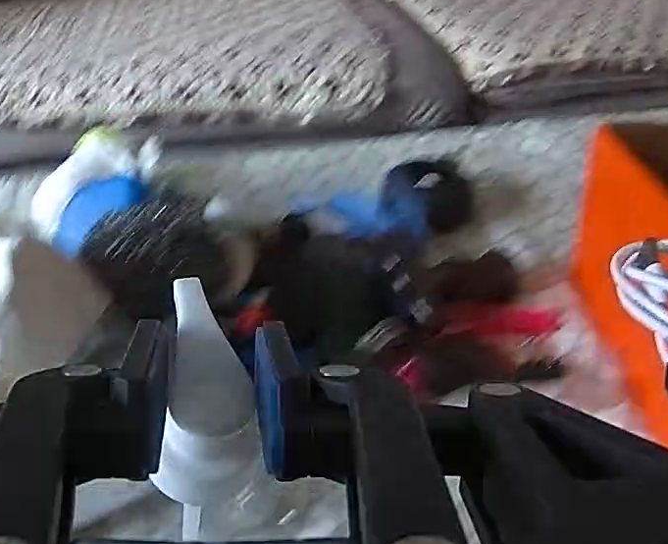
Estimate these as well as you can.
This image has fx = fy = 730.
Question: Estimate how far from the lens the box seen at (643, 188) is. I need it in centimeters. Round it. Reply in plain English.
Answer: The box seen at (643, 188) sits 30 cm from the camera.

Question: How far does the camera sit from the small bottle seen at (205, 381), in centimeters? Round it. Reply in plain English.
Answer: The small bottle seen at (205, 381) has a depth from the camera of 14 cm.

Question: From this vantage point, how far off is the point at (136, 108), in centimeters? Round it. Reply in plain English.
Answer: Measured from the camera, the point at (136, 108) is 82 cm away.

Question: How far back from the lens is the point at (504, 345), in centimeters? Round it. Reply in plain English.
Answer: From the lens, the point at (504, 345) is about 35 cm away.

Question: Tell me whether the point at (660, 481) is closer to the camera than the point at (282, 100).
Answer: yep

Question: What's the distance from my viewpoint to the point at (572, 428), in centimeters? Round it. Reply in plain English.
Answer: The estimated depth of the point at (572, 428) from the camera is 9 cm.

